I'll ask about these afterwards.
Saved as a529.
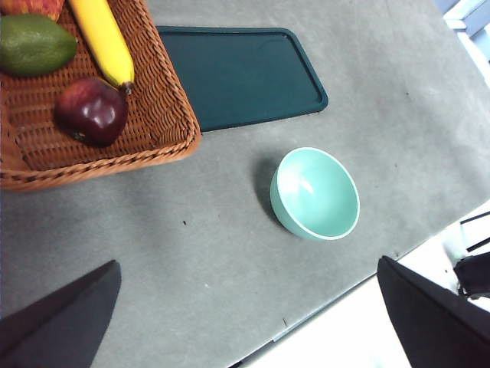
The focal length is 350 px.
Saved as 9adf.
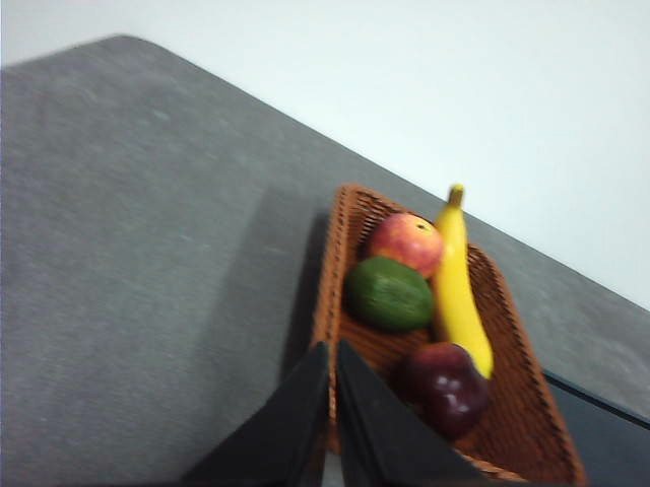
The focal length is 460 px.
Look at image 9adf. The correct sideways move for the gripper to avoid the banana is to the left.
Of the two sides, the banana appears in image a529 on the left.
